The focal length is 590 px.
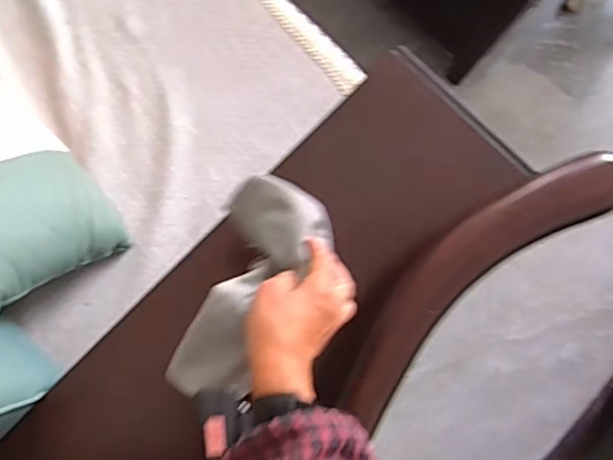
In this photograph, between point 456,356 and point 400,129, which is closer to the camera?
point 400,129

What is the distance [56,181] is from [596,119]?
51.64 inches

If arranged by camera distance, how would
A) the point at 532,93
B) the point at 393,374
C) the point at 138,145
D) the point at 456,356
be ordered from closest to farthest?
the point at 393,374, the point at 138,145, the point at 456,356, the point at 532,93

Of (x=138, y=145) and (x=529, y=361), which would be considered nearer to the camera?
(x=138, y=145)

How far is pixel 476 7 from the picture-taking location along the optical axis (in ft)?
4.181

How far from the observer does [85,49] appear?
0.883m

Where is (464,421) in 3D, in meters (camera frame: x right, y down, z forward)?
(0.321, 0.406, 1.255)

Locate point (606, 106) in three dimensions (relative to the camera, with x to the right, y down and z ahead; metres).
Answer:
(0.692, -0.278, 1.543)

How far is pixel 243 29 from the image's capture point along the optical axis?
935mm

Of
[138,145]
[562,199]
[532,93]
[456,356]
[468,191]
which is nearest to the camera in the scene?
[562,199]

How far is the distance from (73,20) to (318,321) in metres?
0.672

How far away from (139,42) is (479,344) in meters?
0.898

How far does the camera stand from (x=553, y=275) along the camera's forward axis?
1.391 m

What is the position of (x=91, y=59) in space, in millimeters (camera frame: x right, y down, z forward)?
(-325, -250, 882)

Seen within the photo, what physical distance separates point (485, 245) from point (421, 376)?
0.684 meters

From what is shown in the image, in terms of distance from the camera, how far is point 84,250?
2.412 ft

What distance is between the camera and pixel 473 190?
748 millimetres

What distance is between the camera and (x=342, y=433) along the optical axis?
0.393 meters

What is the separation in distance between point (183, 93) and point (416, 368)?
2.406 ft

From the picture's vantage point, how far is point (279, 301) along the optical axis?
0.465 meters

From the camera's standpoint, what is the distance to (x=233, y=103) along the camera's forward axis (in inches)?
35.63

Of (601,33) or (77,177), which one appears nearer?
(77,177)

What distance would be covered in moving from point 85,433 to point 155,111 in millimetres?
483
